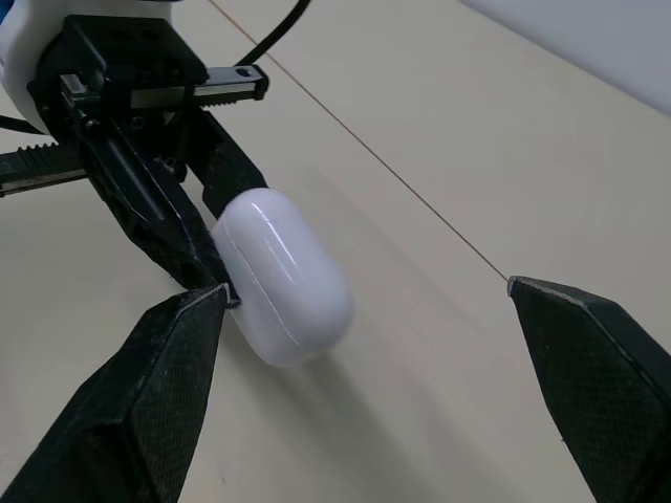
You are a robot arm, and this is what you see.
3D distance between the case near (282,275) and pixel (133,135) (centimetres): 7
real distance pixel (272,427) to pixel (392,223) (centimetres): 17
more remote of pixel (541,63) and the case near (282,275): pixel (541,63)
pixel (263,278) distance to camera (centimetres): 12
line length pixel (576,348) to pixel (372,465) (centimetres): 15
